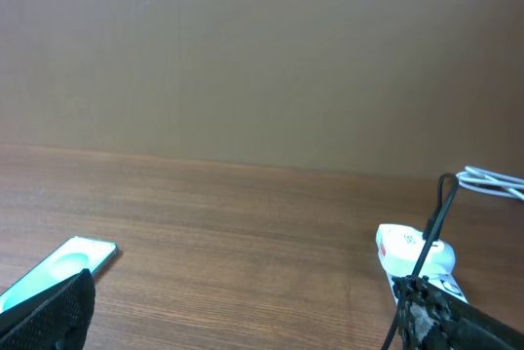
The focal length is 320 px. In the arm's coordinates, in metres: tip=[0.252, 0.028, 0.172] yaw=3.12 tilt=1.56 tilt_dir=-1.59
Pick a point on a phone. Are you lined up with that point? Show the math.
Phone: pixel (85, 252)
Going straight down, the gripper lands: below the image
Error right in the image ~ -0.187 m
Error up in the image ~ 0.224 m
Image right, in the arm's axes = (cos(yaw), sin(yaw)) = (cos(3.12), sin(3.12)) = (-1.000, 0.022)
Image up, in the arm's axes = (-sin(yaw), cos(yaw)) = (-0.022, -1.000)
Move = error right * image right + error up * image up = -0.187 * (-1.000, 0.022) + 0.224 * (-0.022, -1.000) = (0.182, -0.228) m
Target = tip + move = (0.252, 0.028) + (0.182, -0.228) = (0.434, -0.200) m
Distance to move = sqrt(0.182**2 + (-0.228)**2) = 0.292 m
Lined up (within 0.02 m)? 0.292 >= 0.02, so no
